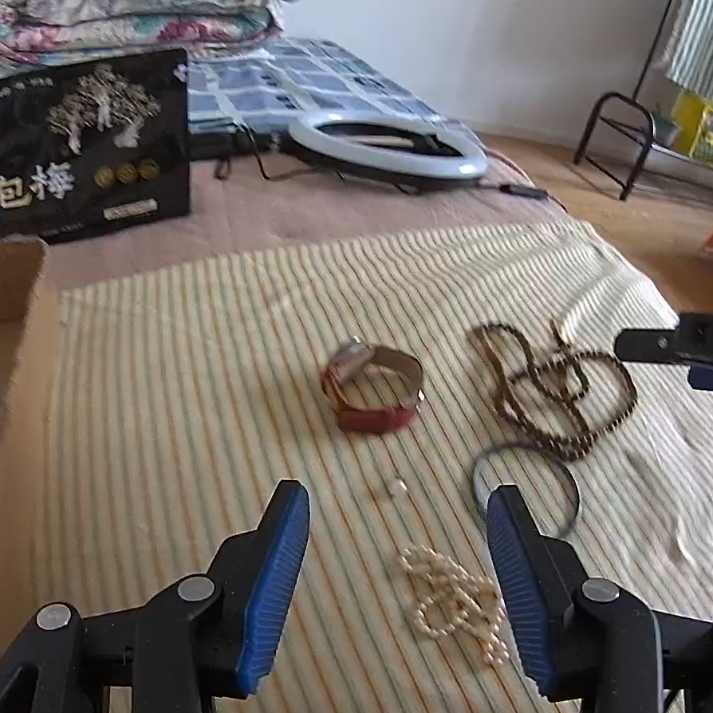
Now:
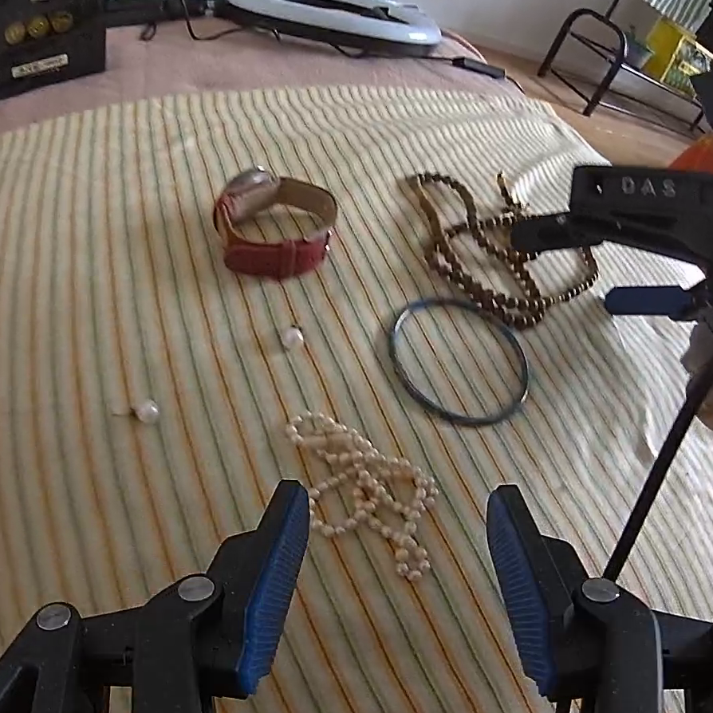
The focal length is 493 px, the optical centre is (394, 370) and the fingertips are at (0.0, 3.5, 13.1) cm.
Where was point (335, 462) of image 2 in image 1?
[436, 583]
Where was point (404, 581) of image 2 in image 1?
[490, 667]
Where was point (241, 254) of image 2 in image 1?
[350, 419]
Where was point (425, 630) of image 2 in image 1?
[505, 702]
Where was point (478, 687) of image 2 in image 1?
out of view
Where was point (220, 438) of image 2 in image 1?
[349, 570]
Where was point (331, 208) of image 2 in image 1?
[417, 372]
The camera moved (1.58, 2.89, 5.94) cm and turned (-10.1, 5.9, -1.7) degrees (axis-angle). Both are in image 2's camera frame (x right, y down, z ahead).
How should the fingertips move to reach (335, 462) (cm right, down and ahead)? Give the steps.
Match in image 1: (436, 583)
Lens distortion: too large to triangulate
Estimated depth ≈ 17.7 cm
Right of the camera = (x - centre x) · depth / focal length = (335 - 394) · 17.7 / 493 = -2.1 cm
Down from the camera = (y - centre y) · depth / focal length = (462 - 370) · 17.7 / 493 = 3.3 cm
From the fingertips = (right, down, depth) - fingertips = (-2.1, 3.3, 17.7) - (0.0, 3.5, 13.1) = (-2.1, -0.2, 4.6) cm
Between the fingers? no
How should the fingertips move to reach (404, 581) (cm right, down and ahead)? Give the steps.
Match in image 1: (490, 667)
Lens distortion: too large to triangulate
Estimated depth ≈ 15.9 cm
Right of the camera ≈ 0.4 cm
Down from the camera ≈ 7.3 cm
From the fingertips = (right, down, depth) - fingertips = (0.4, 7.3, 15.9) - (0.0, 3.5, 13.1) = (0.4, 3.8, 2.8) cm
Between the fingers? no
